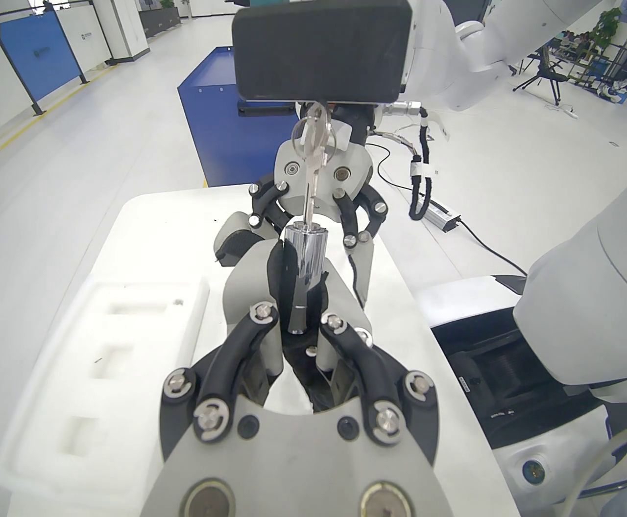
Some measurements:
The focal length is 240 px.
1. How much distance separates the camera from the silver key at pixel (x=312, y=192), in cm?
~11 centimetres.
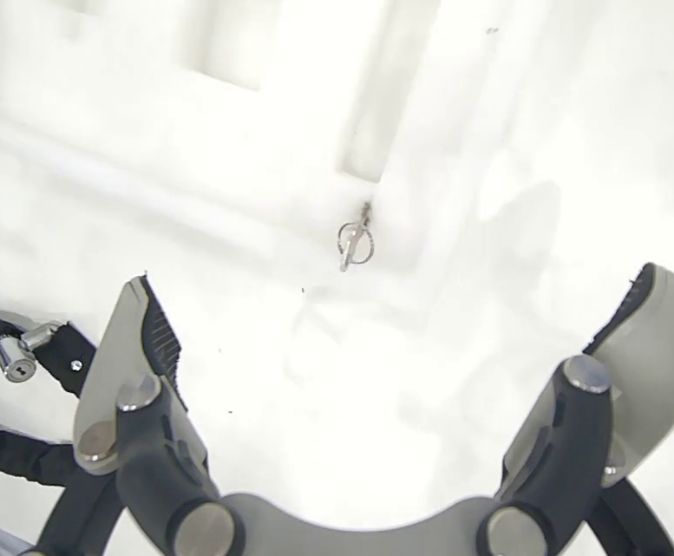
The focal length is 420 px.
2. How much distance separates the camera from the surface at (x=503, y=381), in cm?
~24 centimetres.
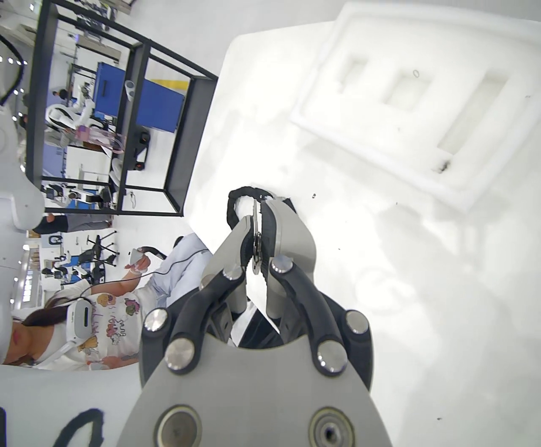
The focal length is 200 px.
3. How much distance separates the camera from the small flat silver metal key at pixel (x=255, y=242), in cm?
~12 centimetres.
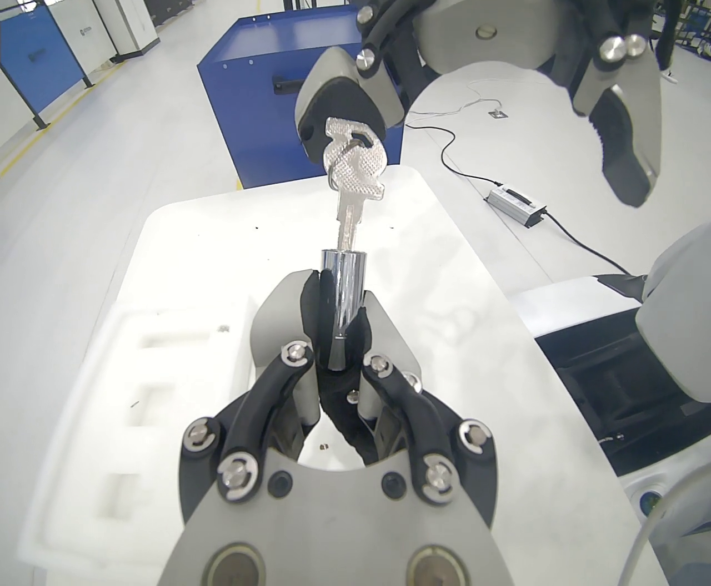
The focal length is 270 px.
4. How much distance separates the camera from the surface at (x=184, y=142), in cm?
~209 centimetres.
